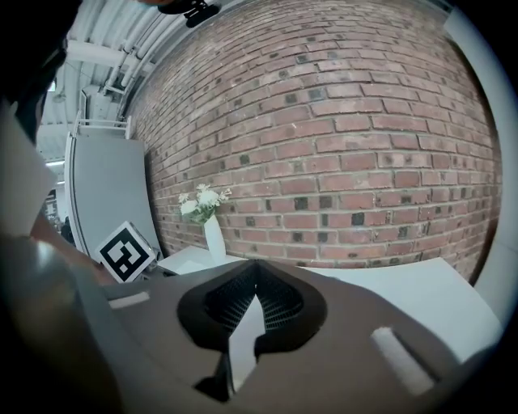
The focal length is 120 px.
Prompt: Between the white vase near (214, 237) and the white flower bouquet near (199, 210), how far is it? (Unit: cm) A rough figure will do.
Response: 14 centimetres

